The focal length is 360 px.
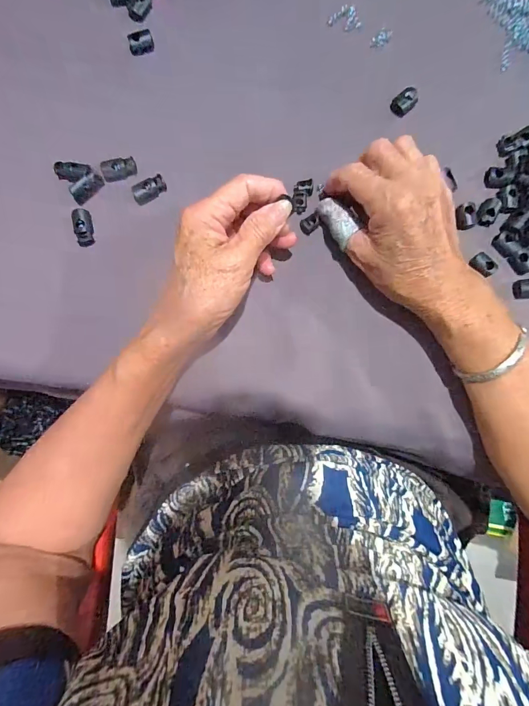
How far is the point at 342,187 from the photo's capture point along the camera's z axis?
265mm

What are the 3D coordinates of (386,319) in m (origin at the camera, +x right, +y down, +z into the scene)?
(0.103, -0.028, 0.301)

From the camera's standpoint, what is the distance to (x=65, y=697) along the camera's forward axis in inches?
6.71

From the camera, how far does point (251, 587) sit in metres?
0.204

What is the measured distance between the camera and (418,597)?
0.218 metres

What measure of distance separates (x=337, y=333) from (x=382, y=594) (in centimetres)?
18.4

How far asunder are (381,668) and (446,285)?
0.743 ft

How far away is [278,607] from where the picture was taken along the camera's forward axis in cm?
19.4

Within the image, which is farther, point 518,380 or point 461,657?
point 518,380

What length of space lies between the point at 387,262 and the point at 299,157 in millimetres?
509

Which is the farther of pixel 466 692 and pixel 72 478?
pixel 72 478

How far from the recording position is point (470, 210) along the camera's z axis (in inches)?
11.87

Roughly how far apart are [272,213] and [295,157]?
0.501 meters

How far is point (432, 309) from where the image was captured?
258 mm

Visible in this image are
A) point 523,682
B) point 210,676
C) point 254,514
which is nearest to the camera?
point 210,676

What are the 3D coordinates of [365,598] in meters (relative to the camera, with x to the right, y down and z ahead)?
(0.059, 0.144, 0.209)

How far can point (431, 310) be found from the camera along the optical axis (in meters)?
0.259

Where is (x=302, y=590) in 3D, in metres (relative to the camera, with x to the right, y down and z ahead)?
(0.022, 0.137, 0.206)

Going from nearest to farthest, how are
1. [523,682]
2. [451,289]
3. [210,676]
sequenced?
[210,676] → [523,682] → [451,289]

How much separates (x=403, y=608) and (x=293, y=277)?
0.240 m

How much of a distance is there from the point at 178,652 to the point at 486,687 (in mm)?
152

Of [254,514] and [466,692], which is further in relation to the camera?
[254,514]

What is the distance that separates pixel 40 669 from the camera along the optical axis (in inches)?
7.12
